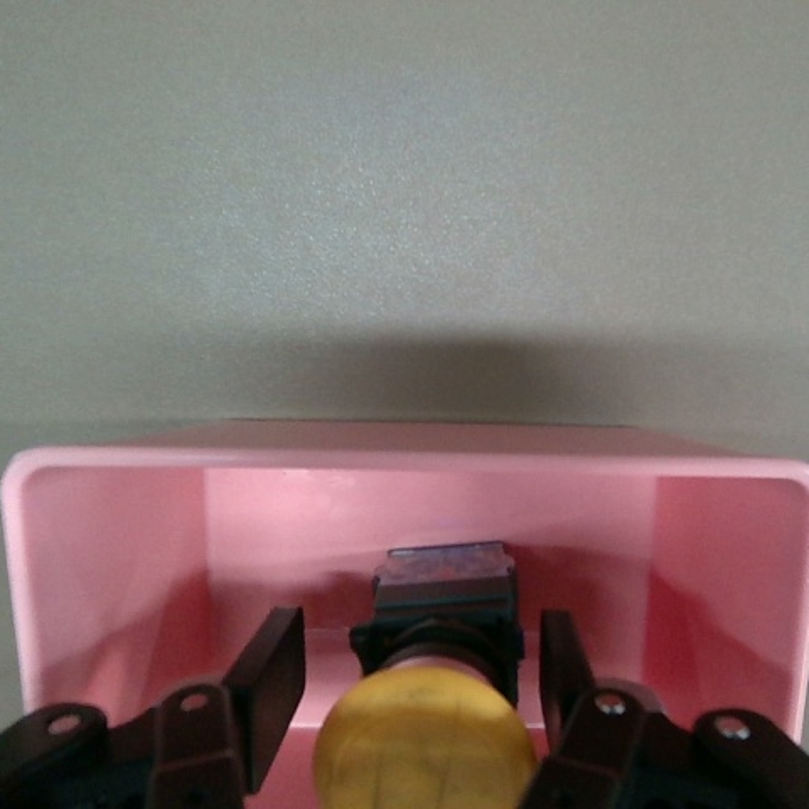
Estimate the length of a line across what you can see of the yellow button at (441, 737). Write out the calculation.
Real size ≈ 3.6 cm
Endpoints: (319, 737), (528, 737)
Size in pixels = 528 − 319 = 209 px
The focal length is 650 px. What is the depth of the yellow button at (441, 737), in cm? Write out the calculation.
Distance from the camera = focal length × real size / size in pixels = 650 × 3.6 / 209 = 11.2 cm
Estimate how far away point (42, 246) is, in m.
0.173
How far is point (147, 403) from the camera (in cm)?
18.1
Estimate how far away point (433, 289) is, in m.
0.179
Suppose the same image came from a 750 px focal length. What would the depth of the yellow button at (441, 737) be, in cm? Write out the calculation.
Distance from the camera = focal length × real size / size in pixels = 750 × 3.6 / 209 = 12.9 cm
